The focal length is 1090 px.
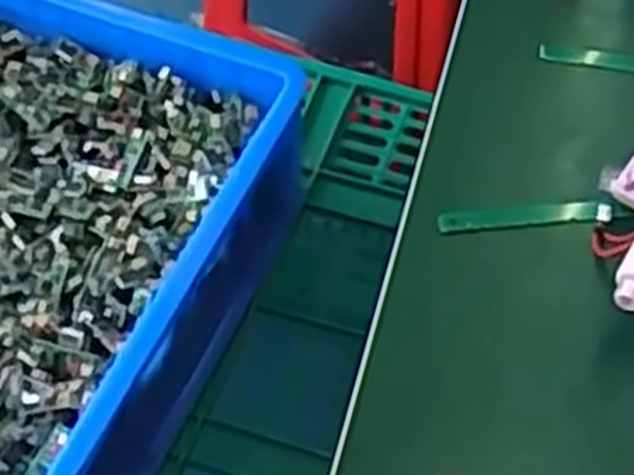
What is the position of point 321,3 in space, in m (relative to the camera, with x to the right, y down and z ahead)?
(0.009, -0.324, 1.514)

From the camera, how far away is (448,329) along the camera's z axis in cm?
39.1

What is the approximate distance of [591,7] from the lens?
0.435 metres

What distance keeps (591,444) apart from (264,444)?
1.142ft

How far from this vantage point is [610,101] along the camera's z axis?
1.331 ft

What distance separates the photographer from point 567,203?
14.80 inches

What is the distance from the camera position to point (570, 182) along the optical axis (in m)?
0.389

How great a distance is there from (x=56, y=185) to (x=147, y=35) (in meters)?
0.115

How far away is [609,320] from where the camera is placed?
37.1 centimetres

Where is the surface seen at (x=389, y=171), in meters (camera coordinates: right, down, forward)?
(0.055, -0.050, 0.819)

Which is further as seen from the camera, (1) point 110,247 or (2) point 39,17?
(2) point 39,17

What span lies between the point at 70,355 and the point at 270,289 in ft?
0.582

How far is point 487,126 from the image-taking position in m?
0.401

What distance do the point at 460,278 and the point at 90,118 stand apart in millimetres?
415

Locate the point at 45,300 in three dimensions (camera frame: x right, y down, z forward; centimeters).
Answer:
(-16.3, 3.8, 68.2)

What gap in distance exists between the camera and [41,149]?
734mm

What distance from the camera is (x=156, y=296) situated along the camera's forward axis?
25.46 inches

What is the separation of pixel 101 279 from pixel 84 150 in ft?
0.351

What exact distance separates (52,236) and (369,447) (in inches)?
13.78
